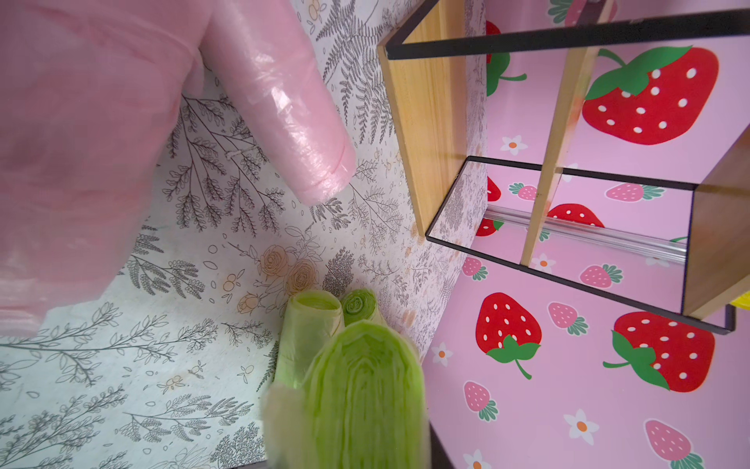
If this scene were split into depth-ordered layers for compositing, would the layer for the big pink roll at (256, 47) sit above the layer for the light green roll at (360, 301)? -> Yes
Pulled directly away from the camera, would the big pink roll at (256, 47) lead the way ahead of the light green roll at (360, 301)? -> No
